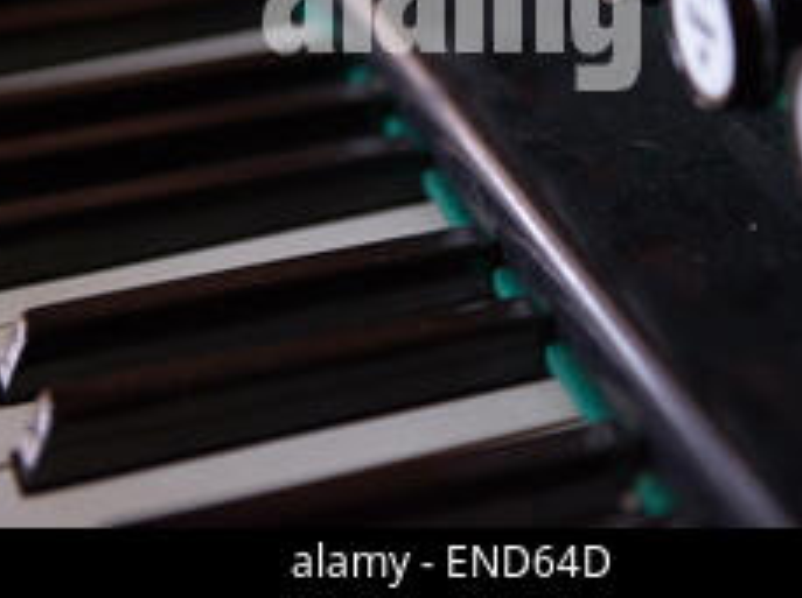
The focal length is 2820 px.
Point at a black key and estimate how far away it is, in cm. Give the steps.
Pixel: (274, 393)
Endpoints: (15, 456), (548, 330)
Size in the image = sqrt((548 - 15)^2 + (456 - 330)^2) = 548 px
True size: about 8.5 cm
Distance from the camera = focal length * true size / size in the image = 2820 * 8.5 / 548 = 43.7 cm
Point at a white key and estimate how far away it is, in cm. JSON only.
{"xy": [215, 466], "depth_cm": 43.3}
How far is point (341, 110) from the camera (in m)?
0.52
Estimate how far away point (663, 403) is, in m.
0.40
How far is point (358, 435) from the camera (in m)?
0.43
